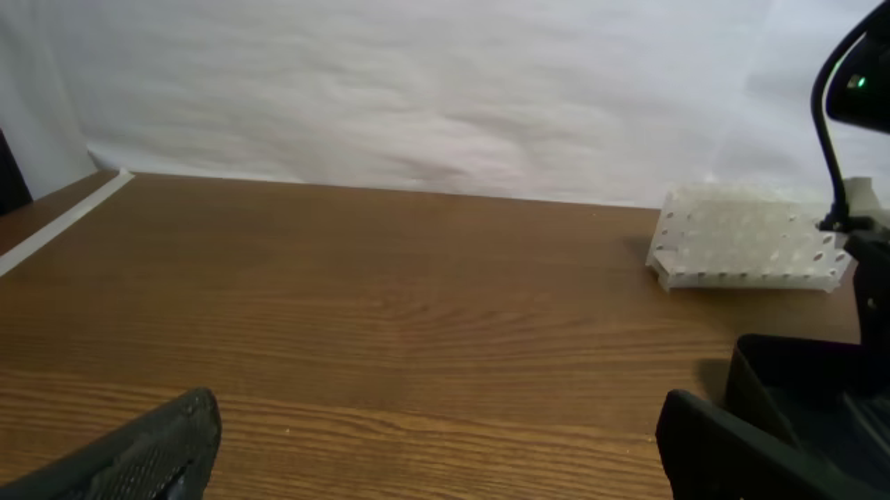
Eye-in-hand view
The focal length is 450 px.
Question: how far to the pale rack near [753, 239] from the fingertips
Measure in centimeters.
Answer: 44.6cm

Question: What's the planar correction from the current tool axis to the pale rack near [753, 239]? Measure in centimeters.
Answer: right by 28.0cm / down by 10.5cm

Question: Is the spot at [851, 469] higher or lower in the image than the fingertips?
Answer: lower

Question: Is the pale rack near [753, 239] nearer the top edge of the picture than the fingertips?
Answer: yes

